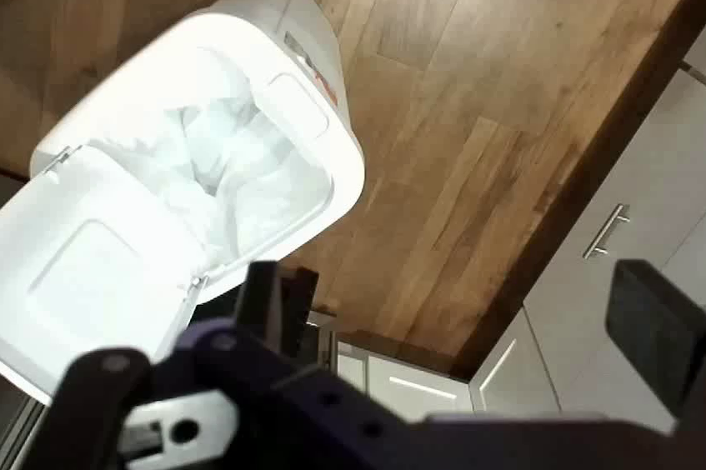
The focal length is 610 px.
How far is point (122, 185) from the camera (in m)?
0.839
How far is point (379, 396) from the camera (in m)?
1.499
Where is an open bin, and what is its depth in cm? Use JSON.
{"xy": [342, 167], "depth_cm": 75.1}
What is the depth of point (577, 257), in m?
1.290
